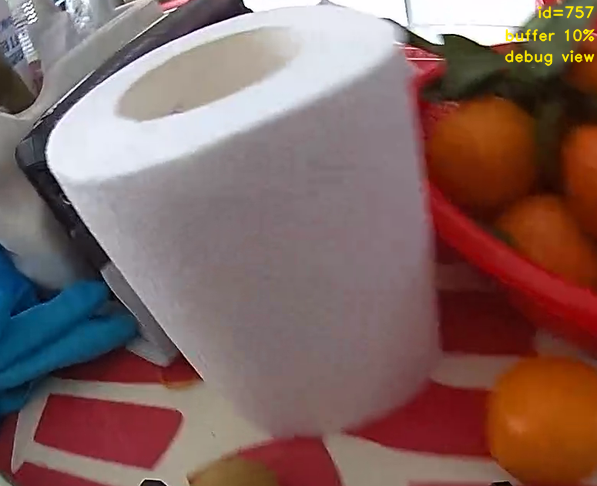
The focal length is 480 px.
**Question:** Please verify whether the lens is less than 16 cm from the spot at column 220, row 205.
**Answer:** yep

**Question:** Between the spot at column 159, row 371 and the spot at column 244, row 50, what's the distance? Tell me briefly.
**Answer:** Estimated: 11.6 cm.

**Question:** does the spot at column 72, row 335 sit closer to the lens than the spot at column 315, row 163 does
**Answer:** nope

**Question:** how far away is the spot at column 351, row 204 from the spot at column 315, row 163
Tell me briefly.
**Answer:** Just about 1.2 cm.

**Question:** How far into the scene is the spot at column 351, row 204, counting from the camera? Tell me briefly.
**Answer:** Its depth is about 8.5 cm.

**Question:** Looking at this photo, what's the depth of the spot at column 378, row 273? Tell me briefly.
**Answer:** That's 9.8 cm.

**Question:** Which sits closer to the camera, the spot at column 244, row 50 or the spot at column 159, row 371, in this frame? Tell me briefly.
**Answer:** The spot at column 244, row 50 is in front.

